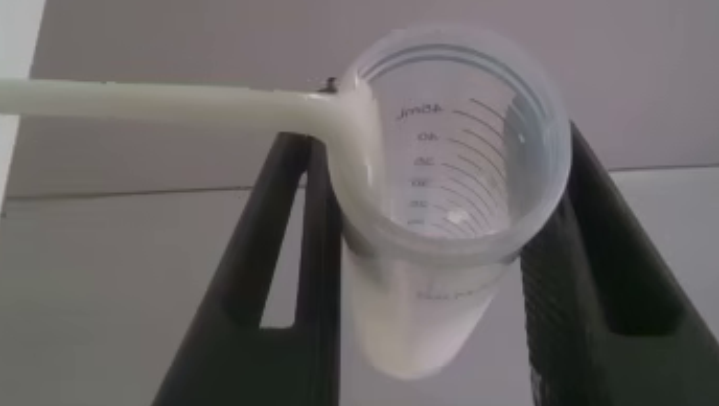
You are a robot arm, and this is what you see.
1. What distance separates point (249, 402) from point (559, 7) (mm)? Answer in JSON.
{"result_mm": 1166}
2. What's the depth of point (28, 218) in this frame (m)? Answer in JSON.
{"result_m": 1.220}
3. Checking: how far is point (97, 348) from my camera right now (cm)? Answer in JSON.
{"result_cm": 113.0}
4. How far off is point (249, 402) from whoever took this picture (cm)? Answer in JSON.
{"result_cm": 7.2}
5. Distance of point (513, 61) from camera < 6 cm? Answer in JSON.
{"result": false}
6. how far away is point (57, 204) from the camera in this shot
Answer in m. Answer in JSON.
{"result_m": 1.228}
